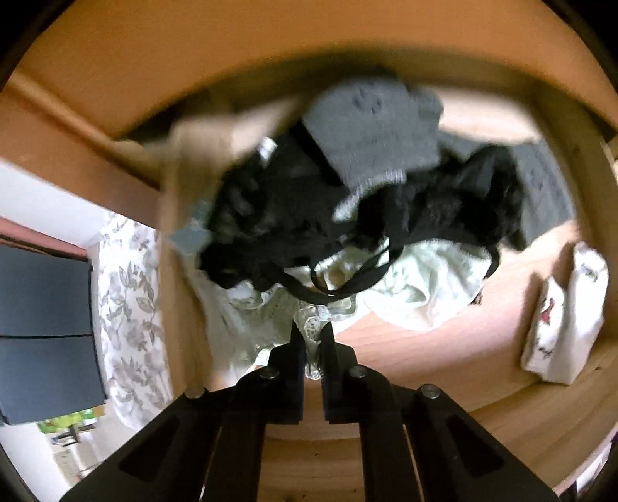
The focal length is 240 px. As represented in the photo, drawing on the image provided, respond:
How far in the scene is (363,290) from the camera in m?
0.116

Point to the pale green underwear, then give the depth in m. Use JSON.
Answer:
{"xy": [417, 290], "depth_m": 0.111}

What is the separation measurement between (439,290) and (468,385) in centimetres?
7.8

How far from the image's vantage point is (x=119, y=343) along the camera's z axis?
1.217 feet

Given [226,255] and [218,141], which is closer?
[226,255]

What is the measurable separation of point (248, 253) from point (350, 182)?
5.9 centimetres

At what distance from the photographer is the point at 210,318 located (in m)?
0.098

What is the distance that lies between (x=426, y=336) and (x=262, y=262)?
10.3cm

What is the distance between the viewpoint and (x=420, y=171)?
0.108 m

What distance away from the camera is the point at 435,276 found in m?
0.106

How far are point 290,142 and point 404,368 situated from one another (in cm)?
14.3

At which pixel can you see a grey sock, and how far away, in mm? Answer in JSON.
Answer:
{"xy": [371, 128], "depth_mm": 103}

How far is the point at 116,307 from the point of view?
15.02 inches

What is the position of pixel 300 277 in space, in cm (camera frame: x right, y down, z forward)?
(-0.4, 0.6, 12.1)

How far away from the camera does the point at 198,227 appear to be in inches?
3.96

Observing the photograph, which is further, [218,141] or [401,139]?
[218,141]

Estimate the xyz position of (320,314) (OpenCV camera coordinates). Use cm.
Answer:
(0.6, 2.4, 11.5)

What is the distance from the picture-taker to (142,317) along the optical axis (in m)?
0.363
